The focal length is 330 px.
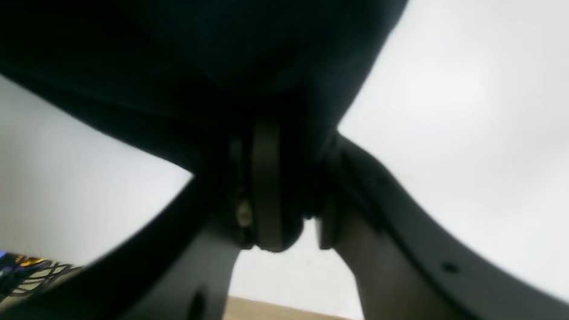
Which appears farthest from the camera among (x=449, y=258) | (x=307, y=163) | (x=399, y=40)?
(x=399, y=40)

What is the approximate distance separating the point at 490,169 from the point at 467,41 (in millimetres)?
59

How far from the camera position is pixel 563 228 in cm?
15.6

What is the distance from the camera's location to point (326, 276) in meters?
0.17

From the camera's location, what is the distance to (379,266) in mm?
71

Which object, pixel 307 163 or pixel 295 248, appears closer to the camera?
pixel 307 163

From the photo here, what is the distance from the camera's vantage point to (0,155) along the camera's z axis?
0.15 meters

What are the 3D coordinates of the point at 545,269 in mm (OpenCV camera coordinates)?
(132, 55, 163)

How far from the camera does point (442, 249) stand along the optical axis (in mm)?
62

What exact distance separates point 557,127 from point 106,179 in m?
0.20

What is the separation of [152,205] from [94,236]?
33 mm

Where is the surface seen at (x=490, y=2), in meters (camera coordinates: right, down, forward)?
(0.082, -0.063, 0.126)

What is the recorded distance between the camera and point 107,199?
0.15 metres

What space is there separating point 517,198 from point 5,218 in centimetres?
24.1

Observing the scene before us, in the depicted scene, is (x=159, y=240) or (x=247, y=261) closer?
(x=159, y=240)

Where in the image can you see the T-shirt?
[180, 22]

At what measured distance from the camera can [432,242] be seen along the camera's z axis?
0.06 m

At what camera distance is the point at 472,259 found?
0.196 ft
